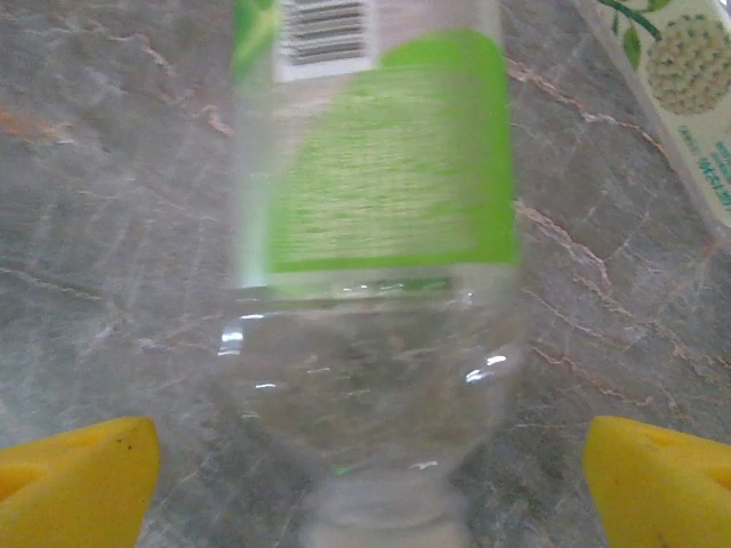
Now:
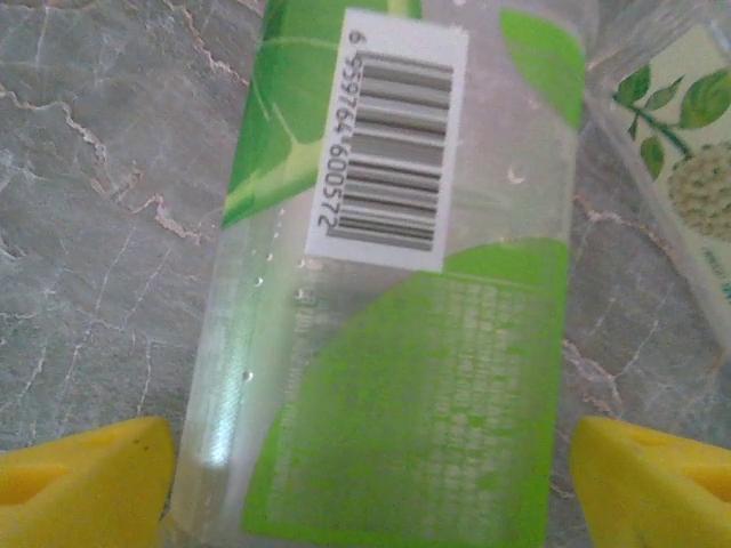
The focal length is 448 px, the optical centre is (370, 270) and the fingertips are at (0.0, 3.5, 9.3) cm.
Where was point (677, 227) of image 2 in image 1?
[658, 113]
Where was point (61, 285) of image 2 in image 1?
[139, 174]
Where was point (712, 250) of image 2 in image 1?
[686, 127]
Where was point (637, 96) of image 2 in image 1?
out of view
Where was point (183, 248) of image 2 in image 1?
[229, 145]
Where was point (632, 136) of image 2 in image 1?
[615, 32]
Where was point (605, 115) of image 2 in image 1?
[596, 22]
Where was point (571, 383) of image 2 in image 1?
[562, 264]
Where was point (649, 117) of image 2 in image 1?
[625, 9]
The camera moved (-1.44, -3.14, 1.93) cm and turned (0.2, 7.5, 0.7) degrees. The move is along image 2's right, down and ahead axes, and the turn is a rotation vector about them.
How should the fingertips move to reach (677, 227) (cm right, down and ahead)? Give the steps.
Same point in image 1: (658, 113)
Lens distortion: small
Corrected for the turn = (658, 113) rotated by (-0.2, -7.5, -0.7) degrees = (579, 123)
Parallax in y = 123 - 227 = -104 px
Pixels from centre = 123 - 270 = -147 px
Depth = (focal length * move down - pixels from centre * move ahead) / parallax = (448 * (-3.14) - (-147) * 1.93) / (-104) = (-1406.72 - (-283.71)) / (-104) = -1123.01 / (-104) = 10.8 cm
Right of the camera = (x - centre x) * depth / focal length = (677 - 370) * 10.8 / 448 = 7.4 cm
Down from the camera = (y - centre y) * depth / focal length = (227 - 270) * 10.8 / 448 = -1.0 cm
Offset = (right, down, depth) - fingertips = (7.4, -1.0, 10.8) - (0.0, 3.5, 9.3) = (7.4, -4.5, 1.5) cm
Between the fingers? no
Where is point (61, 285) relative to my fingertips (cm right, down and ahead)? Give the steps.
Same point in image 1: (139, 174)
Lens distortion: small
Corrected for the turn = (139, 174) rotated by (-0.2, -7.5, -0.7) degrees = (58, 171)
Parallax in y = 171 - 285 = -114 px
Pixels from centre = 171 - 270 = -99 px
Depth = (focal length * move down - pixels from centre * move ahead) / parallax = (448 * (-3.14) - (-99) * 1.93) / (-114) = (-1406.72 - (-191.07)) / (-114) = -1215.65 / (-114) = 10.7 cm
Right of the camera = (x - centre x) * depth / focal length = (61 - 370) * 10.7 / 448 = -7.4 cm
Down from the camera = (y - centre y) * depth / focal length = (285 - 270) * 10.7 / 448 = 0.4 cm
Offset = (right, down, depth) - fingertips = (-7.4, 0.4, 10.7) - (0.0, 3.5, 9.3) = (-7.4, -3.1, 1.4) cm
Between the fingers? no
